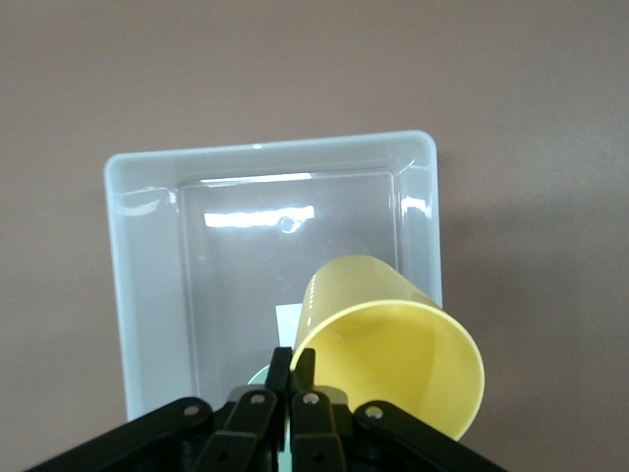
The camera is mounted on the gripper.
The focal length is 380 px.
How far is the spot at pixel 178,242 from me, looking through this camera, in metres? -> 0.380 metres.
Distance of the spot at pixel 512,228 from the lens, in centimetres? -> 36.4 centimetres.
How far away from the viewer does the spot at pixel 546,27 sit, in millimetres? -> 354 millimetres.
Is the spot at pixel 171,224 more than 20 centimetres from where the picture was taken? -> Yes.
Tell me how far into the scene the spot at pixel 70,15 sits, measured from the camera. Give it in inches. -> 14.9 inches.
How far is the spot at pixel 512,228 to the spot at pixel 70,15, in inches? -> 19.1 inches.
